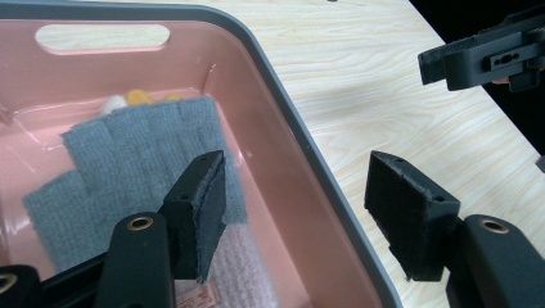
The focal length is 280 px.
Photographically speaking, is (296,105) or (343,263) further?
(296,105)

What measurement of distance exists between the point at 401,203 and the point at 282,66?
0.30 m

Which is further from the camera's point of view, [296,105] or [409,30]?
[409,30]

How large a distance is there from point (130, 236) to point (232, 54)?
0.20m

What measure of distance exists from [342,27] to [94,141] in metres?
0.41

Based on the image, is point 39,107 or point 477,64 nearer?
point 477,64

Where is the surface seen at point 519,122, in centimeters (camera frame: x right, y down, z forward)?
(48.7, -6.2, 54.5)

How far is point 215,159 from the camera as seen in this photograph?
93mm

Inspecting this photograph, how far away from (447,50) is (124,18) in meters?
0.23

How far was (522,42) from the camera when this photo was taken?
161 mm

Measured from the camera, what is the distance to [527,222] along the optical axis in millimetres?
392

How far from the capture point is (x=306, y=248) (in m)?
0.22

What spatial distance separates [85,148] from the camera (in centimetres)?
16.6

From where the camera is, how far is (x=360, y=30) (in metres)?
0.47

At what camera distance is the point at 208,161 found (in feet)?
0.30

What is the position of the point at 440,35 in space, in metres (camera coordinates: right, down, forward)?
(0.382, -0.272, 0.631)

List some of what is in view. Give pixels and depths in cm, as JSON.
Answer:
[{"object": "glove", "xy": [129, 154], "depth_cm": 16.3}]

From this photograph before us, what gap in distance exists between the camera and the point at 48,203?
0.468 ft
